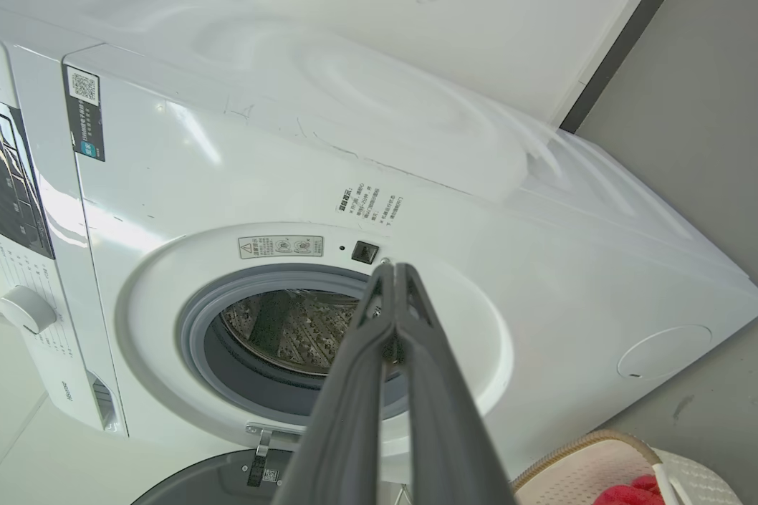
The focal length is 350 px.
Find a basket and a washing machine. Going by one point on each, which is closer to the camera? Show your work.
Basket: at (595, 464), depth ≈ 46.2 cm
Washing machine: at (212, 162), depth ≈ 26.5 cm
Depths: 26.5 < 46.2
Answer: washing machine
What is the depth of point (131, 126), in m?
0.25
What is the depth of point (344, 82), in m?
0.41
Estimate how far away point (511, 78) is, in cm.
79.9
